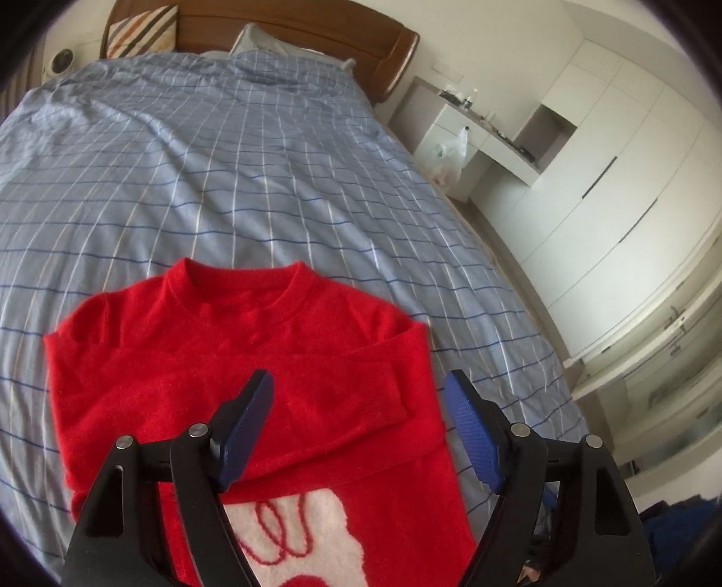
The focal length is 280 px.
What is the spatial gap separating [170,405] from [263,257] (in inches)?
7.62

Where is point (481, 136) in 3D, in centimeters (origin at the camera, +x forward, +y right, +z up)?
(137.3, 76.0, 99.4)

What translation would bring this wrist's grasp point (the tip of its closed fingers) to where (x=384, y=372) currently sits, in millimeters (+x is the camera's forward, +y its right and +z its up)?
(140, 27, -38)

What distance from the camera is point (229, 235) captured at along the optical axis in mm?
301

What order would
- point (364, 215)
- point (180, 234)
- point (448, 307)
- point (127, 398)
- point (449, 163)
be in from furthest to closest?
point (449, 163)
point (364, 215)
point (448, 307)
point (180, 234)
point (127, 398)

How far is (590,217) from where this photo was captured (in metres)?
1.40

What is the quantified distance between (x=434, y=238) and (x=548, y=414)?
0.38 m

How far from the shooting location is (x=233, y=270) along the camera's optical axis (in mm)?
276

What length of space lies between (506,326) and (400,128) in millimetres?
1594

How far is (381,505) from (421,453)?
6.6 cm

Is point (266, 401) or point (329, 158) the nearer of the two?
point (266, 401)

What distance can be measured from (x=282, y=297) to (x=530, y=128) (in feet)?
8.90

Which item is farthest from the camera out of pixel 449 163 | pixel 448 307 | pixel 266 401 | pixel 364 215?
pixel 449 163

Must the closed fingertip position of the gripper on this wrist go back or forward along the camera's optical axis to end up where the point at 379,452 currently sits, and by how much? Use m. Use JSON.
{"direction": "forward", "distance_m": 0.089}

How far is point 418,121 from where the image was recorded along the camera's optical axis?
1.39 meters

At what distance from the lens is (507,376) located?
1.233ft

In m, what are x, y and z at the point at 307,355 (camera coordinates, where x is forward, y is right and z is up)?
(0.249, -0.045, -0.052)

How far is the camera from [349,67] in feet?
3.54

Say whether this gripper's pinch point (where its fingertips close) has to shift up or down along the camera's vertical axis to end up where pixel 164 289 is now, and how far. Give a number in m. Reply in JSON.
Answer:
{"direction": "up", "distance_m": 0.044}

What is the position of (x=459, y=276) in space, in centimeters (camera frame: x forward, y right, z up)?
(45.3, 17.4, 3.9)

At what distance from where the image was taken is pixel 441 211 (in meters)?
0.60

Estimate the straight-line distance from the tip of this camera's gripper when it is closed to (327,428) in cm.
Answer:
10.8

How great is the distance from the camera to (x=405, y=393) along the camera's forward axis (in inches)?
10.43

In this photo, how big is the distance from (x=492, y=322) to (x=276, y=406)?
356 mm

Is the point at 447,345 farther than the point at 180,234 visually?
Yes

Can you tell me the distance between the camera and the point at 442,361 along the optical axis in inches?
13.29

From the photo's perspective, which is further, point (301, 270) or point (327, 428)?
point (301, 270)
